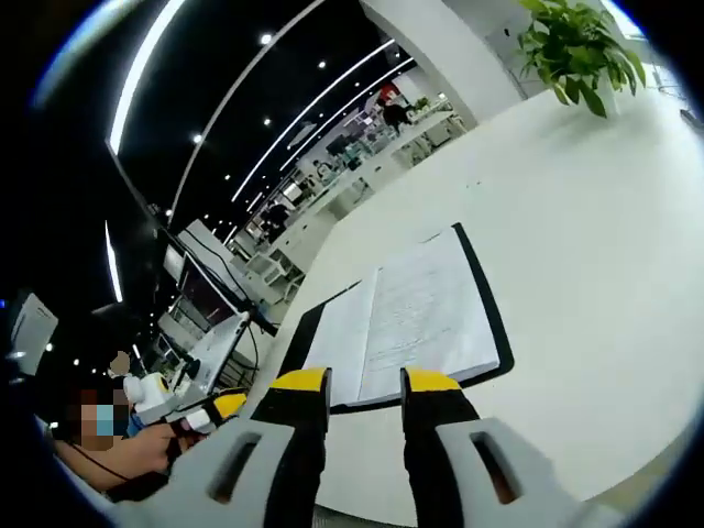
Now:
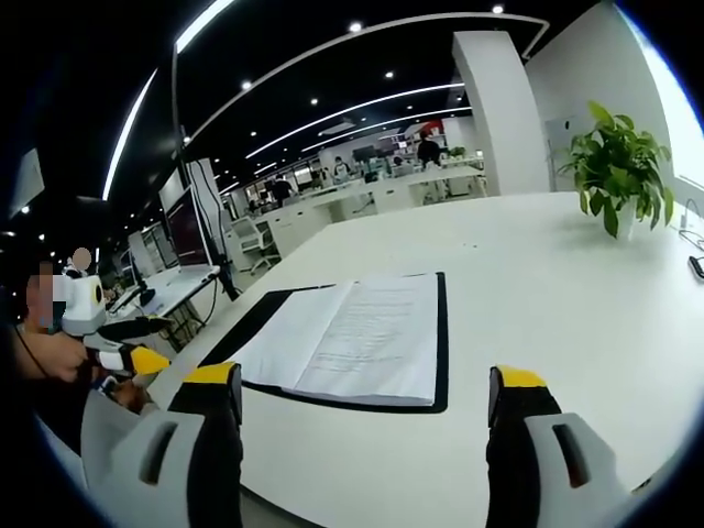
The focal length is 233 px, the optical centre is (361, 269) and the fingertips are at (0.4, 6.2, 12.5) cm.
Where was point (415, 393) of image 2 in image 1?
[477, 360]
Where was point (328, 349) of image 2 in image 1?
[377, 347]
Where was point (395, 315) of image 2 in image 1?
[428, 286]
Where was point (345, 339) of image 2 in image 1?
[390, 330]
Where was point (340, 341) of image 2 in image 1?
[386, 335]
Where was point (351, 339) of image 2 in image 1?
[395, 328]
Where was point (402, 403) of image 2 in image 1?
[468, 375]
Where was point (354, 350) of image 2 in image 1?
[402, 338]
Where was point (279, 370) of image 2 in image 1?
[339, 386]
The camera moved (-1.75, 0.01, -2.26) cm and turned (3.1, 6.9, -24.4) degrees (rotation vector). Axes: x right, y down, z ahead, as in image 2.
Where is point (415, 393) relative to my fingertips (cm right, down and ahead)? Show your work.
In image 1: (477, 360)
Lens distortion: too large to triangulate
Estimated depth ≈ 22.9 cm
Right of the camera ≈ 6.0 cm
Down from the camera ≈ 13.9 cm
Offset = (right, down, depth) - fingertips = (6.0, 13.9, 22.9) - (0.4, 6.2, 12.5) = (5.6, 7.7, 10.4) cm
Between the fingers? no
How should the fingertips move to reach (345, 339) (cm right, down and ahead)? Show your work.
In image 1: (390, 330)
Lens distortion: small
With the camera's turn undone = (390, 330) rotated by (-3.1, -6.9, 24.4) degrees = (332, 344)
Disparity in x = 332 - 345 = -13 px
Pixels from centre = 332 - 361 = -29 px
Depth = (focal length × move right - pixels from centre × move ahead) / disparity = (233 × (-1.75) - (-29) × (-2.26)) / (-13) = (-407.75 - 65.54) / (-13) = -473.29 / (-13) = 36.4 cm
Right of the camera ≈ -2.5 cm
Down from the camera ≈ 11.4 cm
Offset = (right, down, depth) - fingertips = (-2.5, 11.4, 36.4) - (0.4, 6.2, 12.5) = (-2.9, 5.2, 23.9) cm
Between the fingers? no
